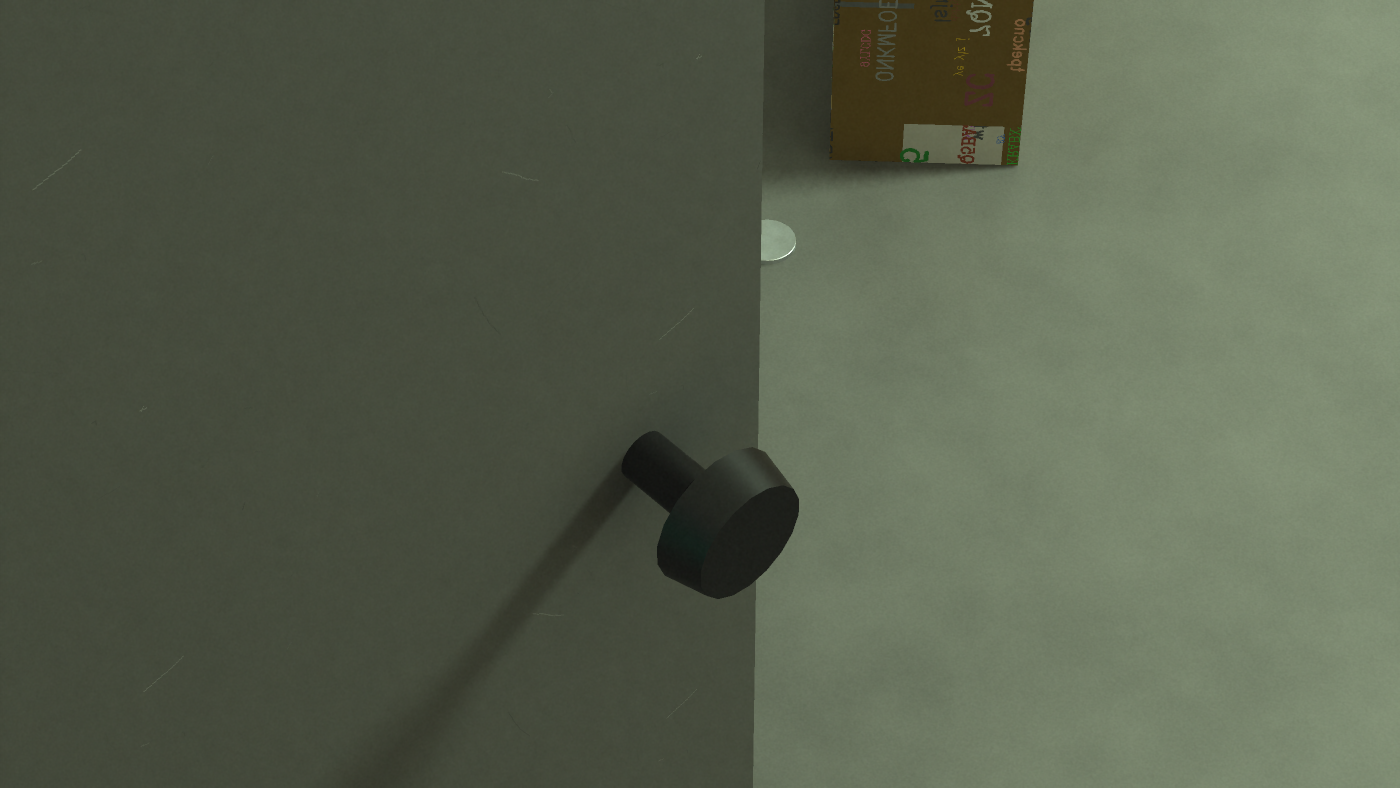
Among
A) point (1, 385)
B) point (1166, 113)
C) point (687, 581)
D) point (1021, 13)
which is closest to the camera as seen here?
point (1, 385)

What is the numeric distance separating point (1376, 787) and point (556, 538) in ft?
1.221

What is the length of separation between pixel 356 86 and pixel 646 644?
0.607 feet

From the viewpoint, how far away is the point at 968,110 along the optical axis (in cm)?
101.1

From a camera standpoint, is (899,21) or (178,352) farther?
(899,21)

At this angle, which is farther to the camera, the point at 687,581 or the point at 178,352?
the point at 687,581

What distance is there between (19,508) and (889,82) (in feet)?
1.896

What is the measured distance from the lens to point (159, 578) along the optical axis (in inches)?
19.37

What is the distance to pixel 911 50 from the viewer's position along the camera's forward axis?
3.258 ft

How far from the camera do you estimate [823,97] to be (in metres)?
1.050

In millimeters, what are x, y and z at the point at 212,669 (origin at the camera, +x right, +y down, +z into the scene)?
(-78, 44, 516)

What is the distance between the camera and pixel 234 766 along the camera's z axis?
1.760 feet

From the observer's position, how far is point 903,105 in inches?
39.78

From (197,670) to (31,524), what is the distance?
59 mm

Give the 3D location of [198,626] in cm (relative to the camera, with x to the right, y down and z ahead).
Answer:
(-7.9, 3.7, 50.6)

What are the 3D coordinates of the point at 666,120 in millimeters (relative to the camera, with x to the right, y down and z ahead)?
(-5, -44, 520)

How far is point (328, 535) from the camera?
0.518 m

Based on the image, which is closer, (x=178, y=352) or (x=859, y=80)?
(x=178, y=352)

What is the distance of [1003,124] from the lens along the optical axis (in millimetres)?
1014

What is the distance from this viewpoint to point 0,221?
0.423 meters

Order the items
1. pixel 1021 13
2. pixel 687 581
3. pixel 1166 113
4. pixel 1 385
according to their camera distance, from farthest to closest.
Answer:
pixel 1166 113, pixel 1021 13, pixel 687 581, pixel 1 385

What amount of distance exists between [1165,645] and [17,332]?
0.519 meters

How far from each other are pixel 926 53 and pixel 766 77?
0.260ft
